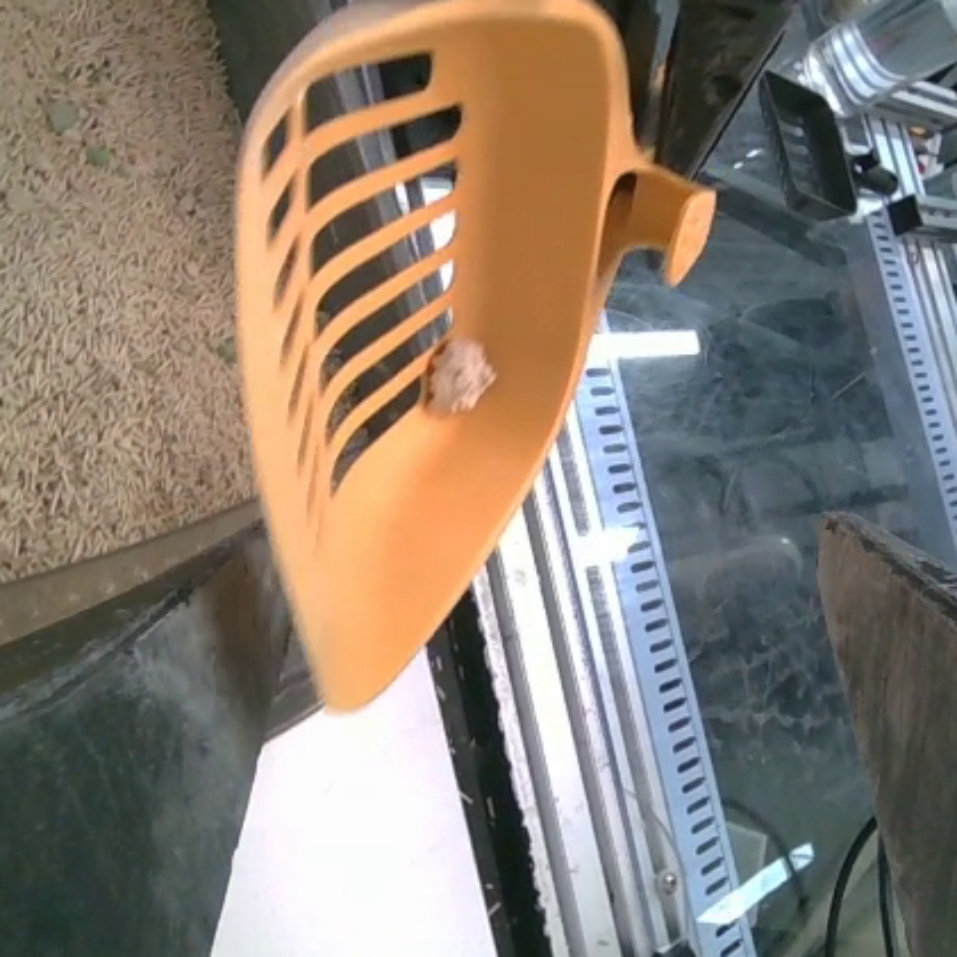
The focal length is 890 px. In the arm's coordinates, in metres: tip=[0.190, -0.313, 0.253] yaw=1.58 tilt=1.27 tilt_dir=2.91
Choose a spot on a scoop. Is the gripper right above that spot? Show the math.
Scoop: pixel (392, 494)
Where the gripper would land: (473, 560)
Gap right in the picture ≈ -0.013 m
Gap up in the picture ≈ 0.013 m
Picture right, in the arm's axes = (cos(yaw), sin(yaw)) = (cos(1.58), sin(1.58)) = (-0.009, 1.000)
Picture up, in the arm's axes = (-sin(yaw), cos(yaw)) = (-1.000, -0.009)
Move = gap right · picture right + gap up · picture up = -0.013 · (-0.009, 1.000) + 0.013 · (-1.000, -0.009) = (-0.013, -0.013) m
Goal = tip + move = (0.190, -0.313) + (-0.013, -0.013) = (0.177, -0.326) m
Length of the move = √((-0.013)² + (-0.013)²) = 0.018 m
Lined up (within 0.02 m)? 0.018 < 0.02, so yes
